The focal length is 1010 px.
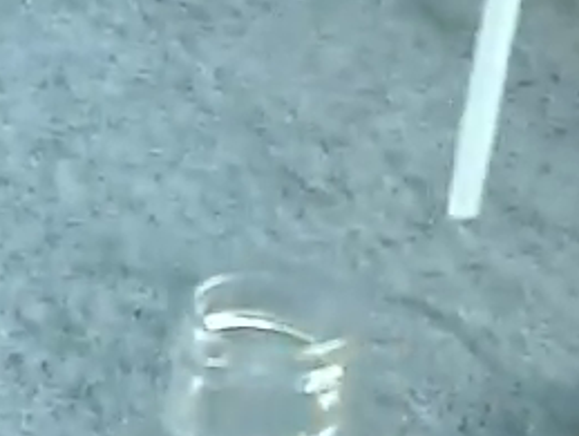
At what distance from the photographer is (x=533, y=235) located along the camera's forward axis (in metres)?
0.31

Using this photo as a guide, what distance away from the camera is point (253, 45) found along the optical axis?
1.103 ft

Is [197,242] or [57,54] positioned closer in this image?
[197,242]

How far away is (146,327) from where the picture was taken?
0.26m

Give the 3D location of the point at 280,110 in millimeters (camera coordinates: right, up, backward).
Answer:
(-3, 33, -319)

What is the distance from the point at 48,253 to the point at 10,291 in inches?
0.62

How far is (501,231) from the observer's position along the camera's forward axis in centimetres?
30.6

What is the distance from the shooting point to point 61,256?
0.27 meters

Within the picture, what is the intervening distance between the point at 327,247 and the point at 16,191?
0.09m

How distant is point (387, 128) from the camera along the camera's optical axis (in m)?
0.32

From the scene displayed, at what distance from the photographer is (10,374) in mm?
239

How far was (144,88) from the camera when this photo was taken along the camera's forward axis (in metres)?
0.31

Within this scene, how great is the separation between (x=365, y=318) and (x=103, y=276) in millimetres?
71

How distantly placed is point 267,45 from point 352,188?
0.06m

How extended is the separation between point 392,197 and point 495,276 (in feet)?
0.13

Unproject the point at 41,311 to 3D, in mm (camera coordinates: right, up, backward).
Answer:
(-63, -24, -253)

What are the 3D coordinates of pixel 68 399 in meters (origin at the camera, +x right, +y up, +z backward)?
(-0.053, -0.043, -0.238)

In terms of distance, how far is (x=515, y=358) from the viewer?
276 mm

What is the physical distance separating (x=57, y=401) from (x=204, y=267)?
5.7 centimetres
